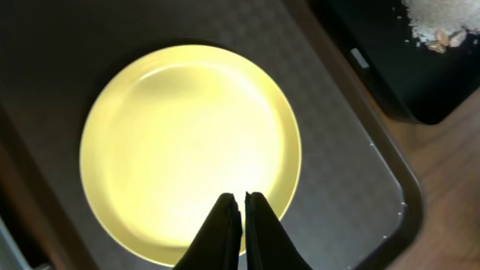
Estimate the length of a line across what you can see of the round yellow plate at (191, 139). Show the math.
True size ≈ 19.2 cm
Edges: (85, 193), (287, 103)
Size in the image = √((287 - 85)² + (193 - 103)²) = 221 px
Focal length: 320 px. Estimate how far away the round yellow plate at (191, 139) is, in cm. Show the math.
Distance from the camera = focal length · true size / size in the image = 320 · 19.2 / 221 = 27.8 cm
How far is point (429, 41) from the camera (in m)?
0.358
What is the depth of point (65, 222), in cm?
25.6
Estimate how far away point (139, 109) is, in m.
0.282
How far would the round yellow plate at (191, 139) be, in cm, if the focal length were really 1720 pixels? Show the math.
Distance from the camera = focal length · true size / size in the image = 1720 · 19.2 / 221 = 149.4 cm
